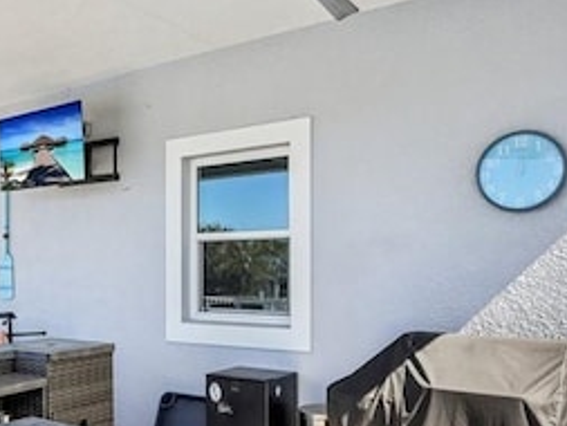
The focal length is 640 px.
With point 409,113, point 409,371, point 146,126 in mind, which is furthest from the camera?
point 146,126

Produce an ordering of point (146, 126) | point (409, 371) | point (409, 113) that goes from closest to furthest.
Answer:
point (409, 371), point (409, 113), point (146, 126)

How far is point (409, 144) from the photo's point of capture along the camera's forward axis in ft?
13.2

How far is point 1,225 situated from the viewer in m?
5.57

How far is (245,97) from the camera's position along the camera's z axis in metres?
4.53

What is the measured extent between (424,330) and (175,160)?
211 centimetres

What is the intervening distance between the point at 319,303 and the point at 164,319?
1.24 metres

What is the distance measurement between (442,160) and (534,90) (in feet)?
1.83

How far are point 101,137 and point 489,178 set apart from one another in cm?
290

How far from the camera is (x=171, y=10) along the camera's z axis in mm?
3957

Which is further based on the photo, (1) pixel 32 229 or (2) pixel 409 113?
(1) pixel 32 229

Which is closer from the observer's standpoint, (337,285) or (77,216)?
(337,285)

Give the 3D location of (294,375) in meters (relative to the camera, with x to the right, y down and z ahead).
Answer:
(0.05, 1.06, 4.16)

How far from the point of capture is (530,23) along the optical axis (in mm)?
3760

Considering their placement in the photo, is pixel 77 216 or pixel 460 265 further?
pixel 77 216

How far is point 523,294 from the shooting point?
12.0ft

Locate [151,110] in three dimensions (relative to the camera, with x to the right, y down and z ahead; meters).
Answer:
(-1.03, -0.78, 4.87)

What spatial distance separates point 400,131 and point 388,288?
36.8 inches

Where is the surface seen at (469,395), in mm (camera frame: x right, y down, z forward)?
(832, 855, 3122)

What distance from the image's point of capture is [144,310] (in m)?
4.78

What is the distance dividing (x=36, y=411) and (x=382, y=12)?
10.8 feet

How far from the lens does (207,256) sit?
482 cm

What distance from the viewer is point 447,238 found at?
3.87 meters
